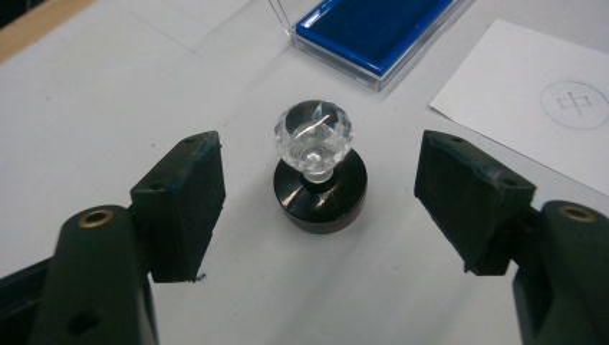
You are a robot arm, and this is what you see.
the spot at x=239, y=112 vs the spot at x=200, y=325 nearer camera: spot at x=200, y=325
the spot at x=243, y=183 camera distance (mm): 204
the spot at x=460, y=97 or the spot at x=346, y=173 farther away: spot at x=460, y=97
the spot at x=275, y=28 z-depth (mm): 272
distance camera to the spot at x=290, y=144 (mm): 133
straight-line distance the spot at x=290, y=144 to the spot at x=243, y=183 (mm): 82
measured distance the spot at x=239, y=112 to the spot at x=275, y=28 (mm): 94
